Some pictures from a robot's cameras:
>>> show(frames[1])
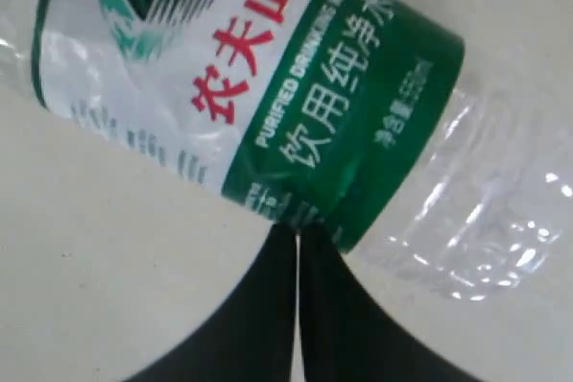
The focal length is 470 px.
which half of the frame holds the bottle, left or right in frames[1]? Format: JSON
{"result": "left"}
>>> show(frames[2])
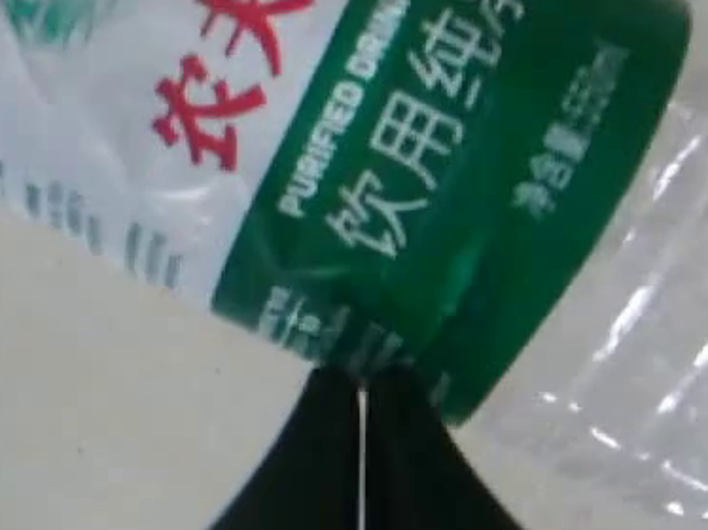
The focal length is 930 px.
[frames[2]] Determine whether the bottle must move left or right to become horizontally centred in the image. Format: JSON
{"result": "right"}
